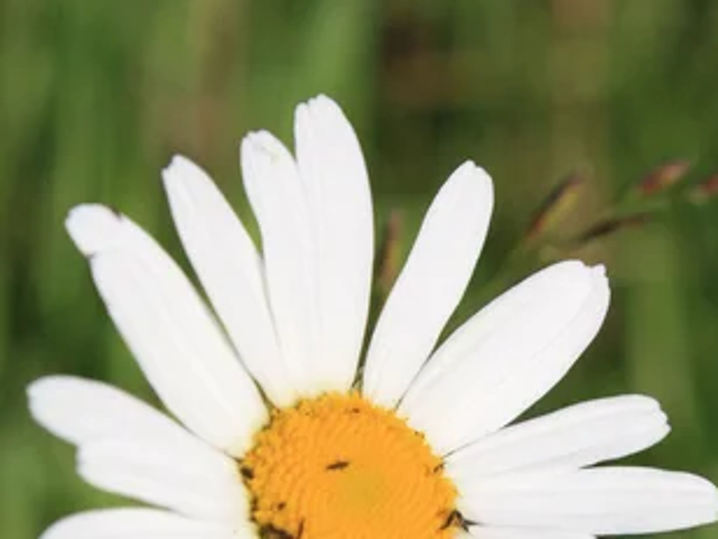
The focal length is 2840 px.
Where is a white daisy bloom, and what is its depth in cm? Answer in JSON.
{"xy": [371, 477], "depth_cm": 17.3}
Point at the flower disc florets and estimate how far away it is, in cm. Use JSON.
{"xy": [350, 500], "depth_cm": 17.0}
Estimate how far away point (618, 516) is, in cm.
17.2
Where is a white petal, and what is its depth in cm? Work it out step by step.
Location: (336, 236)
Edge pixels: (327, 96), (343, 388)
Apparent span = sqrt((343 - 327)^2 + (388 - 96)^2) = 292 px
Physical span ≈ 1.8 cm
Depth = focal length * physical span / apparent span = 2840 * 1.8 / 292 = 17.5 cm
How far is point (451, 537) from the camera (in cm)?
17.6
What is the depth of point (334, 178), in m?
0.17
